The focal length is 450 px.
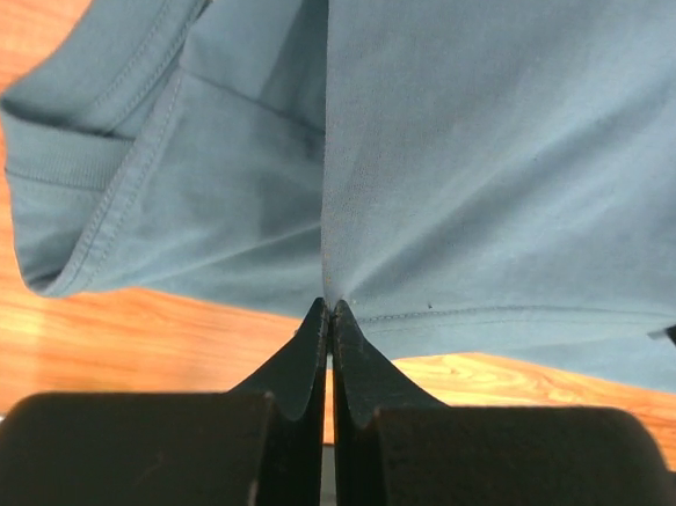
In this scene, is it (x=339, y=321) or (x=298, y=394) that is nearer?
(x=298, y=394)

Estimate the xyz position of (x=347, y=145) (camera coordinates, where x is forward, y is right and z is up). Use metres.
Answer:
(0.145, 0.003, 0.035)

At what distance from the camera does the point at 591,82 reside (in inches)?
6.05

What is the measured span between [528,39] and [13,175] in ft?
0.594

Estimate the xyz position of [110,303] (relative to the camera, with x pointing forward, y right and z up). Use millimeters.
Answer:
(206, -104, -23)

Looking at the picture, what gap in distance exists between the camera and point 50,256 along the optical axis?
0.175m

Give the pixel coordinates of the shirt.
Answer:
(477, 140)

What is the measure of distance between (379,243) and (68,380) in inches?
7.09

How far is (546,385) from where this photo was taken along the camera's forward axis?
316mm

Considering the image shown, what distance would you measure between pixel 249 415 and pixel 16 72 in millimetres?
170

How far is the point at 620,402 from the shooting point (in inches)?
13.81

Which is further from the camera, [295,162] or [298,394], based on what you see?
[295,162]

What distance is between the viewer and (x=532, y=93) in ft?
0.497

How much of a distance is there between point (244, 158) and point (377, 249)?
6.2 cm

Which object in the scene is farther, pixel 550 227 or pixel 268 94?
pixel 550 227

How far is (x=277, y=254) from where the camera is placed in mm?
203

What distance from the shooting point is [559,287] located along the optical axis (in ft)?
0.654

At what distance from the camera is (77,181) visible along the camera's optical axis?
0.533 ft
